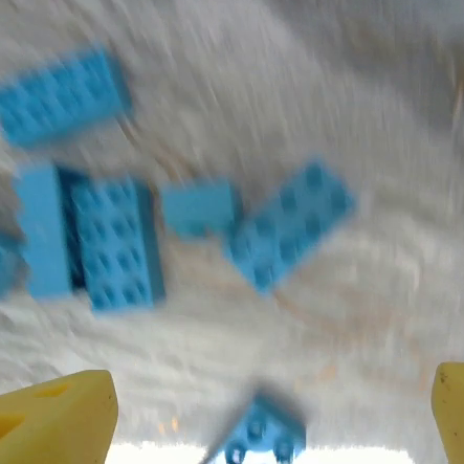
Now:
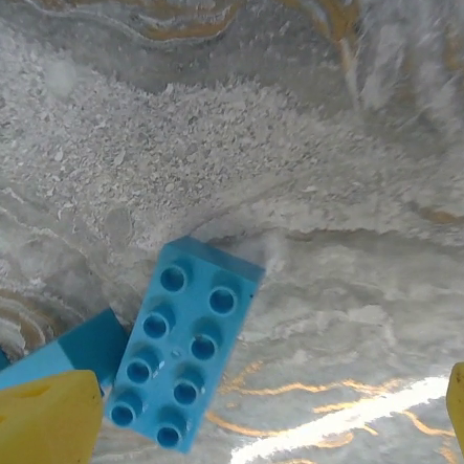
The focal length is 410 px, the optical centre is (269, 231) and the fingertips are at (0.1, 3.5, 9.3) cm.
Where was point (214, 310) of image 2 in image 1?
[324, 210]
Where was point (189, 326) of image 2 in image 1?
[304, 213]
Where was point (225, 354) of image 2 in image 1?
[311, 246]
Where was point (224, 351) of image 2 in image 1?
[312, 243]
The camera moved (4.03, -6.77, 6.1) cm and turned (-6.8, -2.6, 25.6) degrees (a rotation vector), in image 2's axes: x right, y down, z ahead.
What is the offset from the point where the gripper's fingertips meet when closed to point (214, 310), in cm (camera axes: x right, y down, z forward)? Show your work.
Match in image 1: (324, 210)
Lens distortion: small
Corrected for the turn = (324, 210) rotated by (6.8, 2.6, -25.6) degrees = (318, 135)
Shift in y = 135 − 310 = -175 px
Pixels from centre = 135 − 231 = -96 px
Depth = (focal length × move down − pixels from centre × move ahead) ÷ shift = (410 × (-6.77) − (-96) × 6.1) ÷ (-175) = (-2775.7 − (-585.6)) ÷ (-175) = -2190.1 ÷ (-175) = 12.5 cm
Right of the camera = (x − centre x) × depth ÷ focal length = (214 − 269) × 12.5 ÷ 410 = -1.7 cm
Down from the camera = (y − centre y) × depth ÷ focal length = (310 − 231) × 12.5 ÷ 410 = 2.4 cm
From the fingertips = (right, down, depth) − fingertips = (-1.7, 2.4, 12.5) − (0.1, 3.5, 9.3) = (-1.8, -1.1, 3.2) cm
Would closing now pinch that exact spot? no
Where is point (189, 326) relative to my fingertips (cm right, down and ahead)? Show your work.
Match in image 1: (304, 213)
Lens distortion: small
Corrected for the turn = (304, 213) rotated by (6.8, 2.6, -25.6) degrees = (301, 147)
Shift in y = 147 − 326 = -179 px
Pixels from centre = 147 − 231 = -84 px
Depth = (focal length × move down − pixels from centre × move ahead) ÷ shift = (410 × (-6.77) − (-84) × 6.1) ÷ (-179) = (-2775.7 − (-512.4)) ÷ (-179) = -2263.3 ÷ (-179) = 12.6 cm
Right of the camera = (x − centre x) × depth ÷ focal length = (189 − 269) × 12.6 ÷ 410 = -2.5 cm
Down from the camera = (y − centre y) × depth ÷ focal length = (326 − 231) × 12.6 ÷ 410 = 2.9 cm
From the fingertips = (right, down, depth) − fingertips = (-2.5, 2.9, 12.6) − (0.1, 3.5, 9.3) = (-2.6, -0.6, 3.3) cm
Would closing now pinch that exact spot? no
